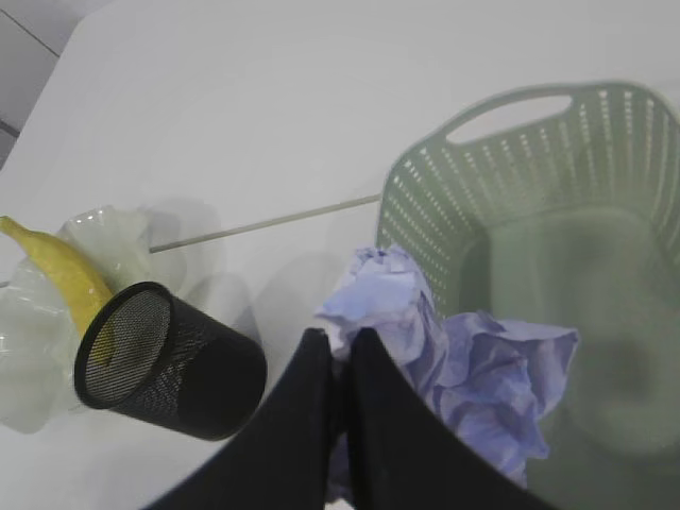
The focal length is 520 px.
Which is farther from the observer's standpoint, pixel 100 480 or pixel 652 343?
pixel 100 480

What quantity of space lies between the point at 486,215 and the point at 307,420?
29.2 cm

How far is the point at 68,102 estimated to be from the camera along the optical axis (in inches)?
35.26

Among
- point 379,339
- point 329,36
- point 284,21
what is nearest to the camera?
point 379,339

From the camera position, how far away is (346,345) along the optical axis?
108mm

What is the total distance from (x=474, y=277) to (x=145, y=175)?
459mm

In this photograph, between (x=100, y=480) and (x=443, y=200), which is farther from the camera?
(x=100, y=480)

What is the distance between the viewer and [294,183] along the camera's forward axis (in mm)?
494

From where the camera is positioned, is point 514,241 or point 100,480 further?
point 100,480

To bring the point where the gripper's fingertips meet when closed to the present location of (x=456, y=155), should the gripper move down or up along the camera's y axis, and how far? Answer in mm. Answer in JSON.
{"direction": "up", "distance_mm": 73}

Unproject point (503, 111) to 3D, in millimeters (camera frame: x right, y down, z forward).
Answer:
(123, -94, 400)

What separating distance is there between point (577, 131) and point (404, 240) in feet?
0.369

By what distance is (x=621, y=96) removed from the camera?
0.263 m

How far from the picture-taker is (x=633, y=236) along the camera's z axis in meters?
0.309

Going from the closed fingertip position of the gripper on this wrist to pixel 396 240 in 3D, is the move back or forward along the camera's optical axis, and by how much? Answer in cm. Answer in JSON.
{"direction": "forward", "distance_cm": 18.1}

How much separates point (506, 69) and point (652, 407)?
277 mm

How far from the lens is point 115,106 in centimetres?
79.0

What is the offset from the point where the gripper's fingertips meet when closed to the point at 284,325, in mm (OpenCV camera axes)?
(-45, 47, 292)

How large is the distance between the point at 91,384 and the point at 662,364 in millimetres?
336

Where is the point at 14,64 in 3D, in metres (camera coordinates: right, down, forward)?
(-0.773, -0.401, 1.237)

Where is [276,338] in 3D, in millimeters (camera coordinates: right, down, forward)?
(-52, 82, 411)

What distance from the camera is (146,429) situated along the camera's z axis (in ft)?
1.415

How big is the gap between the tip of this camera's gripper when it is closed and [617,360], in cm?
22.3

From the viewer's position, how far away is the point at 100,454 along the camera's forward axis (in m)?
0.444

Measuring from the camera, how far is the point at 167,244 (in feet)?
1.810

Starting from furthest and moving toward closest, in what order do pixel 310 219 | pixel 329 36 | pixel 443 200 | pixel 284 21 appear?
pixel 284 21, pixel 329 36, pixel 310 219, pixel 443 200

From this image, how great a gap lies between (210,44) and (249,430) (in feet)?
2.406
